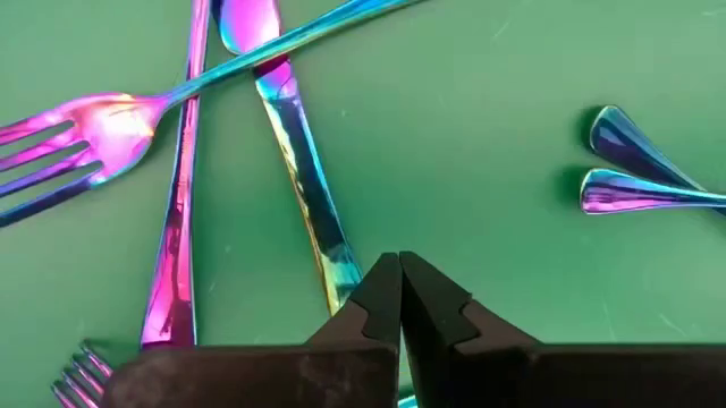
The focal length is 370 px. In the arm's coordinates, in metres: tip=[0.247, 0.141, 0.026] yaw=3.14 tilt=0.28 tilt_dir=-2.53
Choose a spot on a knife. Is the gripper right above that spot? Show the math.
Knife: at (297, 149)
Going straight down, the gripper lands at: (370, 239)
Offset right in the image: about -0.027 m
Offset up in the image: about 0.036 m
Image right, in the arm's axes = (cos(yaw), sin(yaw)) = (cos(3.14), sin(3.14)) = (-1.000, 0.002)
Image up, in the arm's axes = (-sin(yaw), cos(yaw)) = (-0.002, -1.000)
Move = offset right * image right + offset up * image up = -0.027 * (-1.000, 0.002) + 0.036 * (-0.002, -1.000) = (0.027, -0.036) m
Target = tip + move = (0.247, 0.141) + (0.027, -0.036) = (0.274, 0.105) m
Distance to move = sqrt(0.027^2 + (-0.036)^2) = 0.045 m
Lined up (within 0.02 m)? 0.045 >= 0.02, so no
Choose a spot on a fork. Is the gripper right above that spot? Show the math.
Fork: at (92, 136)
Going straight down, the gripper lands at: (370, 239)
Offset right in the image: about -0.093 m
Offset up in the image: about 0.041 m
Image right, in the arm's axes = (cos(yaw), sin(yaw)) = (cos(3.14), sin(3.14)) = (-1.000, 0.002)
Image up, in the arm's axes = (-sin(yaw), cos(yaw)) = (-0.002, -1.000)
Move = offset right * image right + offset up * image up = -0.093 * (-1.000, 0.002) + 0.041 * (-0.002, -1.000) = (0.093, -0.041) m
Target = tip + move = (0.247, 0.141) + (0.093, -0.041) = (0.340, 0.100) m
Distance to move = sqrt(0.093^2 + (-0.041)^2) = 0.102 m
Lined up (within 0.02 m)? 0.102 >= 0.02, so no
